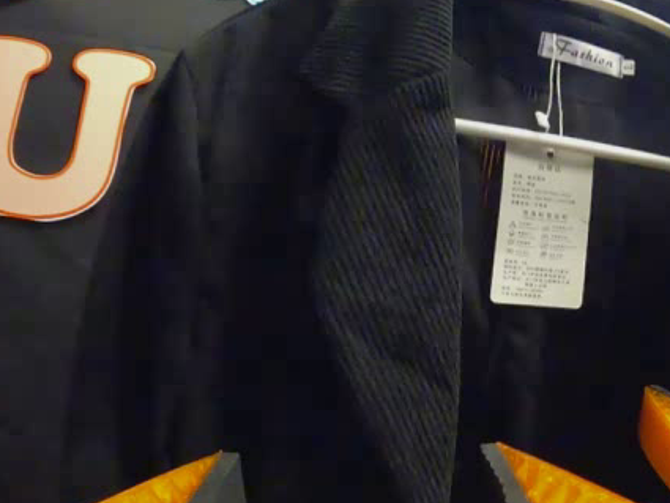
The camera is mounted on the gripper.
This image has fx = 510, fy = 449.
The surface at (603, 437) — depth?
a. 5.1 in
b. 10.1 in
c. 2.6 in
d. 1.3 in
b
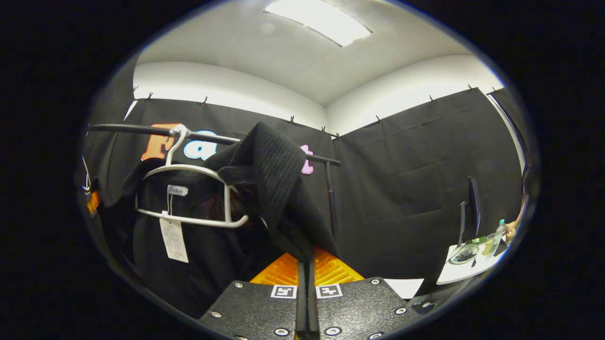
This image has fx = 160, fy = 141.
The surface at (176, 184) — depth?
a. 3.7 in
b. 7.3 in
b
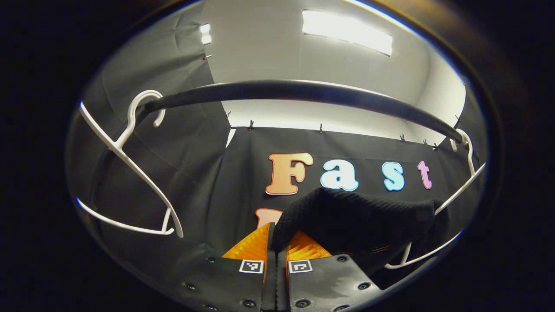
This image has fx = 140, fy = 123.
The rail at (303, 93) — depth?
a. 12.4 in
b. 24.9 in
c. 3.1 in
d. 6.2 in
c
